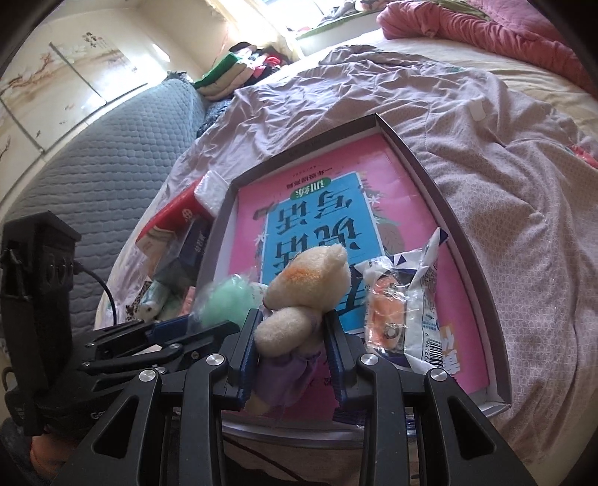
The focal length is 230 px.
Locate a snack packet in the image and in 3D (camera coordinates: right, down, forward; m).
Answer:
[414, 310], at (0.061, 0.027, 0.104)

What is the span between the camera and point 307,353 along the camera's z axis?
0.104 metres

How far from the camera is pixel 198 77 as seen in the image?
5.928 ft

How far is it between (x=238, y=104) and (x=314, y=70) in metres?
0.289

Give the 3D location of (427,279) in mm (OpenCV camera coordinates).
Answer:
(76, 13, 117)

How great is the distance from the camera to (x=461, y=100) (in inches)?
7.98

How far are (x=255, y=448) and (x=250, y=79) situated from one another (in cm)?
206.2

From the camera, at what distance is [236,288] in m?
0.161

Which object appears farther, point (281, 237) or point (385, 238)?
point (281, 237)

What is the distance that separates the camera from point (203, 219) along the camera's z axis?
0.892ft

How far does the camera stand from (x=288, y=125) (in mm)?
449

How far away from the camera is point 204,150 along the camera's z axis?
653 mm

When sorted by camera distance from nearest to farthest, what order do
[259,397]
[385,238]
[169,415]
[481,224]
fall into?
[169,415], [259,397], [481,224], [385,238]

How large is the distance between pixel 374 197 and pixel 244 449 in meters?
0.258

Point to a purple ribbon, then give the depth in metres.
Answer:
[285, 376], 0.096 metres

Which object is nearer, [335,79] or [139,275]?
[139,275]

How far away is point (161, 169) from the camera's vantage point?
963mm

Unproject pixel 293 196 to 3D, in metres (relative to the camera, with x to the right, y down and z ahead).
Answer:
(-0.001, -0.069, 0.264)

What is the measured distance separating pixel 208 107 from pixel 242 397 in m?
1.979
